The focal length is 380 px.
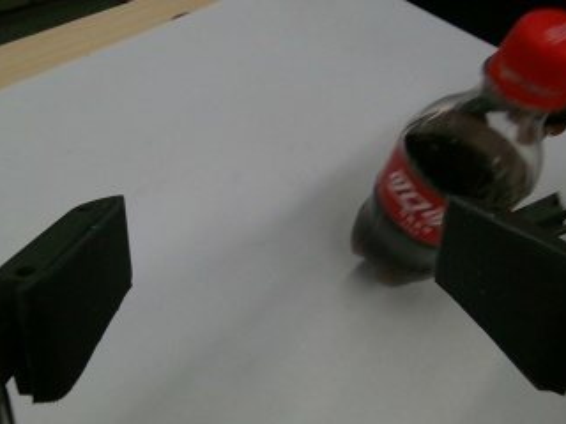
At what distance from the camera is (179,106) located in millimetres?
348

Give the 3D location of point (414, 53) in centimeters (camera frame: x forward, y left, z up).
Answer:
(45.2, -15.2, 18.3)

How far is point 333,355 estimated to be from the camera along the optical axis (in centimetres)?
24.2

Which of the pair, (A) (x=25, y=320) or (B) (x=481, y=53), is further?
(B) (x=481, y=53)

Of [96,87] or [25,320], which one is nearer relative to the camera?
[25,320]

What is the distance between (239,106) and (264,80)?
0.05 meters

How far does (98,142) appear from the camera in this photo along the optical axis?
31.1 centimetres

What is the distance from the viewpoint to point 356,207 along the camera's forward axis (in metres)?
0.31

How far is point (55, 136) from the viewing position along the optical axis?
0.31 metres

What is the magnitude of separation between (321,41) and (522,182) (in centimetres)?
32.9

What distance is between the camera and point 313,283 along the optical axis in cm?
26.8

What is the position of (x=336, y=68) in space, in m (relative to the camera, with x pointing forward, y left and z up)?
(0.415, -0.057, 0.155)

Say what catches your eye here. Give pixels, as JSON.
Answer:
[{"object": "bottle", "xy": [450, 177]}]

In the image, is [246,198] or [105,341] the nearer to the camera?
[105,341]

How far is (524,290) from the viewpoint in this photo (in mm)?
79

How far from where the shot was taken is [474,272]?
9.1 centimetres

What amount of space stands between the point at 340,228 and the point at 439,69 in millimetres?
260

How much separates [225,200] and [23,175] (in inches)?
6.19
